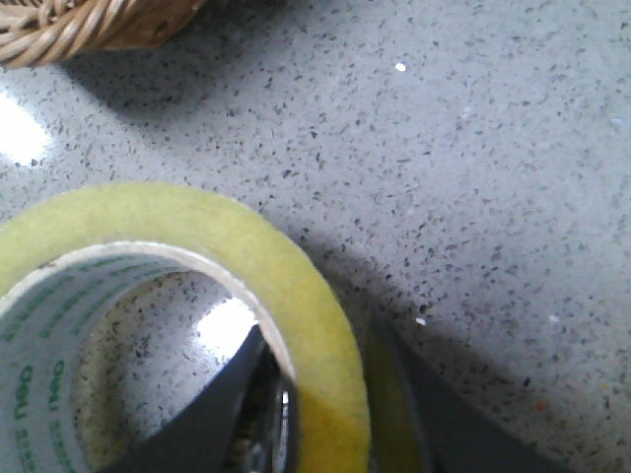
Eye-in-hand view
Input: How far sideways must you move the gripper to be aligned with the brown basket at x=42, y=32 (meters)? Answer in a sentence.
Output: Relative to the jaws, the side-to-side position of the brown basket is 0.072 meters left.
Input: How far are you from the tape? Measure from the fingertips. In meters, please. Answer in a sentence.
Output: Right now, the tape is 0.058 meters from the gripper tips.
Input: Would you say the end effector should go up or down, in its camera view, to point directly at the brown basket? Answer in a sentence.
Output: Pointing the TCP at the brown basket means moving it in the image up.
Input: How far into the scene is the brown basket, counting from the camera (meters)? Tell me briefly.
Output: The depth of the brown basket is 0.126 meters.
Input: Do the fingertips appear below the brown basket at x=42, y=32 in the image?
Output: Yes.
